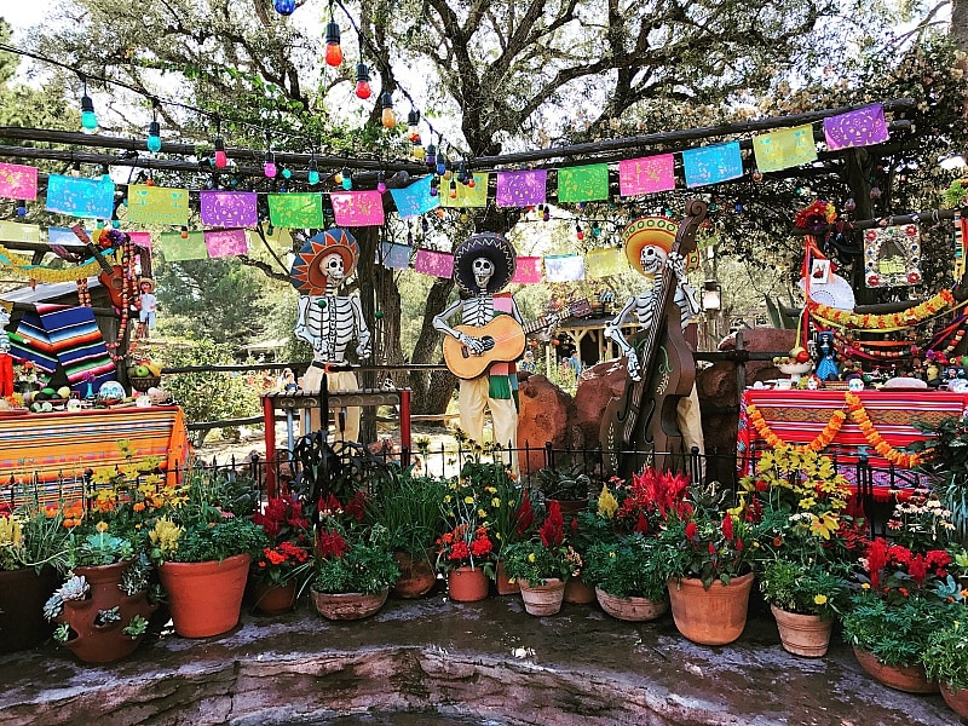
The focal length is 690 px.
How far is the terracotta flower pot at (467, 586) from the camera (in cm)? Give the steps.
Edge pixels: (447, 584), (488, 584)
Actual size ~ 22.8 cm
Size in pixels = 488 - 447 = 41 px
Depth = focal length * actual size / size in pixels = 690 * 22.8 / 41 = 383.7 cm
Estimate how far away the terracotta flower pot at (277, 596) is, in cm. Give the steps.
Edge pixels: (253, 597), (296, 597)
Actual size ~ 22.7 cm
Size in pixels = 296 - 253 = 43 px
Depth = focal length * actual size / size in pixels = 690 * 22.7 / 43 = 364.3 cm
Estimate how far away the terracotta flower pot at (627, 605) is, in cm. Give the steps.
Edge pixels: (596, 597), (666, 611)
Actual size ~ 35.9 cm
Size in pixels = sqrt((666 - 596)**2 + (611 - 597)**2) = 71 px
Depth = focal length * actual size / size in pixels = 690 * 35.9 / 71 = 348.9 cm
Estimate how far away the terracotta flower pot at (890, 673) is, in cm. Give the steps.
Edge pixels: (858, 662), (938, 686)
Actual size ~ 32.2 cm
Size in pixels = sqrt((938 - 858)**2 + (686 - 662)**2) = 84 px
Depth = focal length * actual size / size in pixels = 690 * 32.2 / 84 = 264.5 cm
